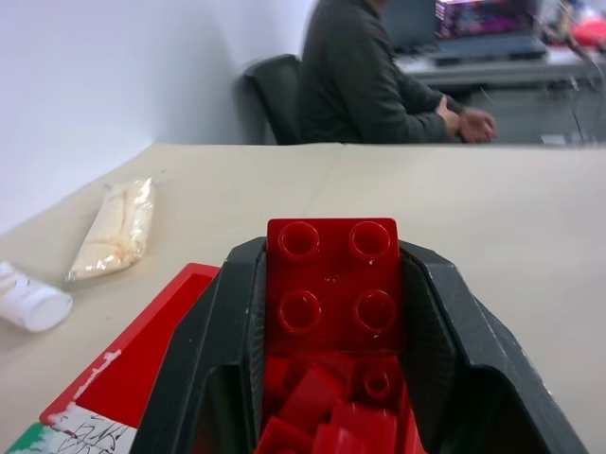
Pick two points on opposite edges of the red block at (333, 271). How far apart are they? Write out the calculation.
Physical span ≈ 3.0 cm
Opposite edges: (333, 219), (335, 351)
Span in pixels = √((335 − 333)² + (351 − 219)²) = 132 px
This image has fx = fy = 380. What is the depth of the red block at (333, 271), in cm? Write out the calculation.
Depth = focal length × physical span / span in pixels = 380 × 3.0 / 132 = 8.6 cm
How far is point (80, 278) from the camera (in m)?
0.39
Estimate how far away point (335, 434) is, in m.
0.15
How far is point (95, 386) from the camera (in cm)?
18.6
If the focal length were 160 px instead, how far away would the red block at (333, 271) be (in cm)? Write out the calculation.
Depth = focal length × physical span / span in pixels = 160 × 3.0 / 132 = 3.6 cm
